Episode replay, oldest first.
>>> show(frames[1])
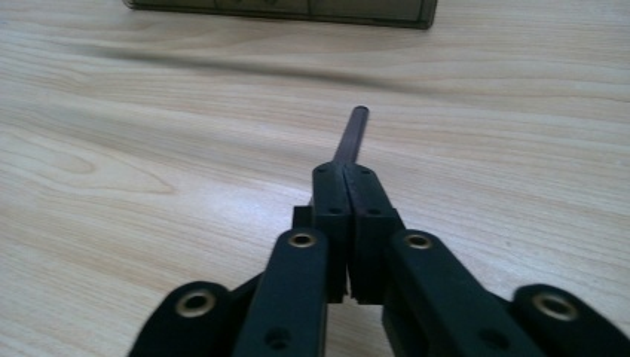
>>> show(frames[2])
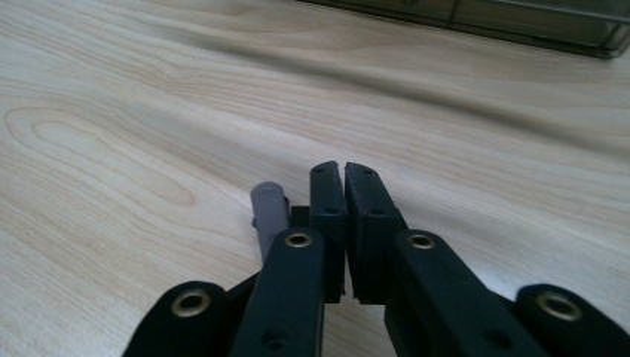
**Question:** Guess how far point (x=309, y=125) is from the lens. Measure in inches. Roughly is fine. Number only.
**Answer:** 6

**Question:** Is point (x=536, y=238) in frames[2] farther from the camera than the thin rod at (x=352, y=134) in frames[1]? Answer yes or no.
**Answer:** no

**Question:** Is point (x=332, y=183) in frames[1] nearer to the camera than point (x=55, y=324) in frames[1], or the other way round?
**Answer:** point (x=332, y=183) in frames[1]

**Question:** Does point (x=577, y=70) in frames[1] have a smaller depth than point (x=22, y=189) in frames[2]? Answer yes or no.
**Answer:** no

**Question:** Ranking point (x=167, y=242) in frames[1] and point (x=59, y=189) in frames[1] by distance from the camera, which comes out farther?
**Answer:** point (x=59, y=189) in frames[1]

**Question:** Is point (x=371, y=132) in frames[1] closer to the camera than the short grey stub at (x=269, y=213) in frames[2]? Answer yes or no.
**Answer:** no

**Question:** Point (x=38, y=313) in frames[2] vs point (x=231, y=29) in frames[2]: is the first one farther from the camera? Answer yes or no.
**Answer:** no

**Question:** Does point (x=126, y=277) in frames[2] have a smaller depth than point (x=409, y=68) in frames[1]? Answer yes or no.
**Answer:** yes

